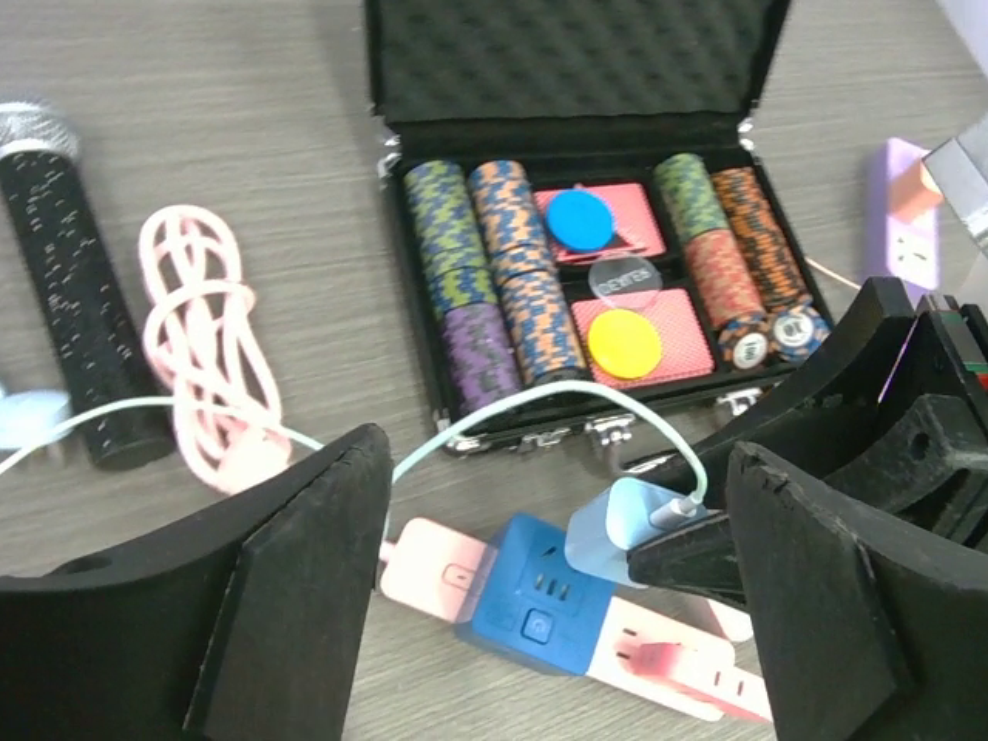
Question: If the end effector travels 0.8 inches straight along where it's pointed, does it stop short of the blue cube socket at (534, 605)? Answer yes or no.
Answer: yes

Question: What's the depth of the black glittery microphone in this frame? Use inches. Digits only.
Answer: 14.4

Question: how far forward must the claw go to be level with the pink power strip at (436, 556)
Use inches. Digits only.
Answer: 2.9

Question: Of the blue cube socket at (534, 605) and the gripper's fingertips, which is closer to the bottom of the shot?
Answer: the blue cube socket at (534, 605)

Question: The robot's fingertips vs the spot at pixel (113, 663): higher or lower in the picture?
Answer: higher

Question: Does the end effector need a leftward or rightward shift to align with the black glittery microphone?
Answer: left

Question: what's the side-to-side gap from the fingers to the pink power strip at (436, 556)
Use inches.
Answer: 2.8 to the left

